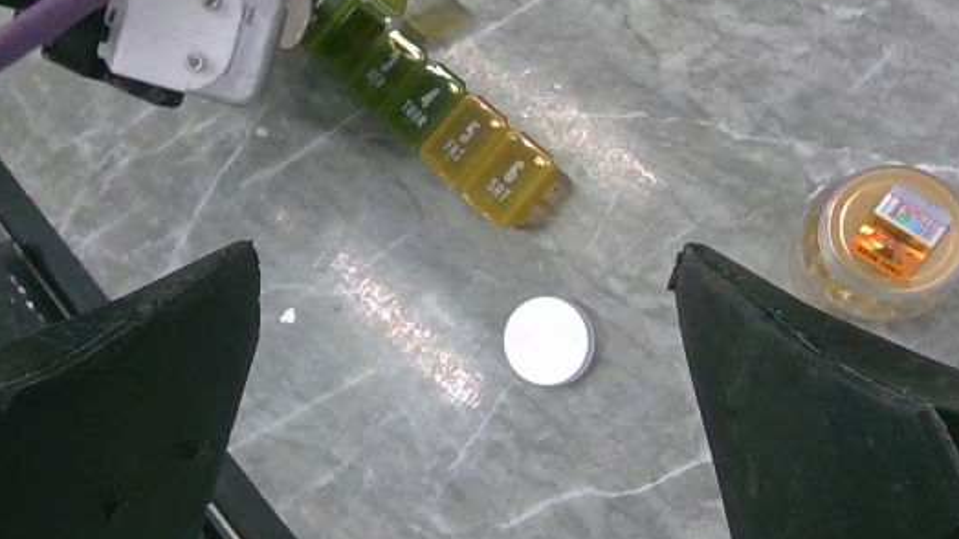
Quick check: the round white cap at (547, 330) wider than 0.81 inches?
Yep
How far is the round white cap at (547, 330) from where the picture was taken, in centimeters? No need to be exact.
32 centimeters from the camera.
